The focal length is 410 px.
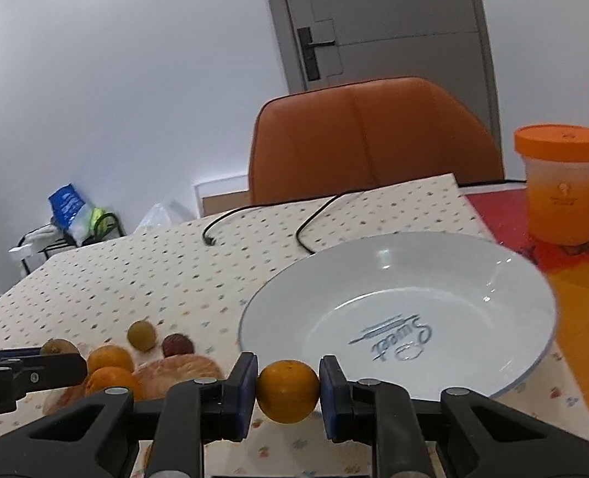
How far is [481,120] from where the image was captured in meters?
1.568

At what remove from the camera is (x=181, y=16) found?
5.088 ft

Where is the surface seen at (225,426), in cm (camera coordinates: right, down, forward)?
(-1.7, 4.5, 9.1)

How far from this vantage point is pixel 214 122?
1732 millimetres

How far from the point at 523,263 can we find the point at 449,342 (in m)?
0.077

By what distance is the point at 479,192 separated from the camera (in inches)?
20.14

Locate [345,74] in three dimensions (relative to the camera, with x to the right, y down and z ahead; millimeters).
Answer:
(208, -676, 1581)

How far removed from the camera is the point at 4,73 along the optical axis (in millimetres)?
1692

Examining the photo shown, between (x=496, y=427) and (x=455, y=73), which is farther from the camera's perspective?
(x=455, y=73)

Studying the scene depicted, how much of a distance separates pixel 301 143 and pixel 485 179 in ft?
1.108

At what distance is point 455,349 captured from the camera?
23.9 cm

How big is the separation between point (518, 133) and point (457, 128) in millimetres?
369

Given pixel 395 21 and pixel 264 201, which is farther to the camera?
pixel 395 21

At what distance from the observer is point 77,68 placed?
1.669m

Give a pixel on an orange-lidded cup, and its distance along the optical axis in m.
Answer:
(560, 188), 0.317 m

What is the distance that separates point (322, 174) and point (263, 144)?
4.45 inches

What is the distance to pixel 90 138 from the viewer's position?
1807mm

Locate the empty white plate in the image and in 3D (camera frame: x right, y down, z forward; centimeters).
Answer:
[257,309], at (-2.6, 4.8, 27.8)

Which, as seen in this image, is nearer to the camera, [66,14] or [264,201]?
[264,201]
